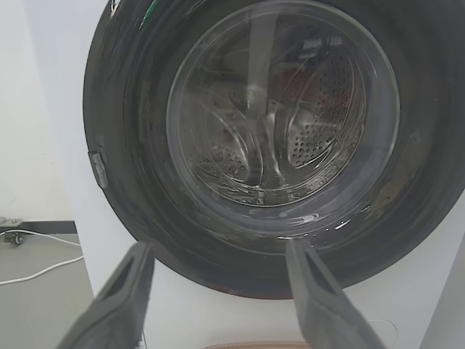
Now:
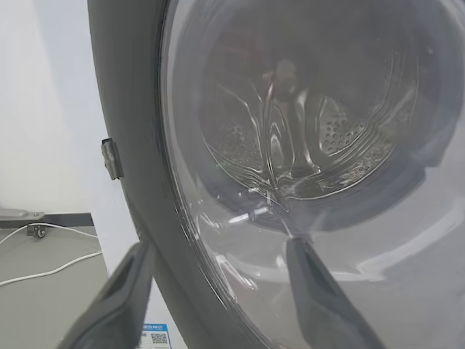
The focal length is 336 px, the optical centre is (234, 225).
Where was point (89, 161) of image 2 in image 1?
[74, 171]
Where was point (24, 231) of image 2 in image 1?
[1, 237]
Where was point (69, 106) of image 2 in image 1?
[58, 120]
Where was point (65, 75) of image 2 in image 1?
[55, 93]
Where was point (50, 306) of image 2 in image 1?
[28, 310]
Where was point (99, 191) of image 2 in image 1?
[85, 199]
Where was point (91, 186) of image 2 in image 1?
[76, 194]
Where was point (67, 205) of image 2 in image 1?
[46, 213]
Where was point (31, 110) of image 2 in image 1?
[13, 119]
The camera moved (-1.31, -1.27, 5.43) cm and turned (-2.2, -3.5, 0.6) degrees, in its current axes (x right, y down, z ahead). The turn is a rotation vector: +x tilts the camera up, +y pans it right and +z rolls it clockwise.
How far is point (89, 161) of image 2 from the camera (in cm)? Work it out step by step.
Same point in image 1: (74, 171)
Lens distortion: small
Without the rotation = (74, 171) rotated by (2.2, 3.5, -0.6) degrees = (97, 161)
Parallax in x = 97 - 89 = 8 px, too small to triangulate
Estimated depth ≈ 41.8 cm
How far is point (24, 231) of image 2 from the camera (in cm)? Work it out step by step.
Same point in image 1: (1, 237)
Lens distortion: small
Without the rotation = (1, 237) rotated by (2.2, 3.5, -0.6) degrees = (30, 226)
Parallax in x = 30 - 24 = 6 px, too small to triangulate
Estimated depth ≈ 116.0 cm
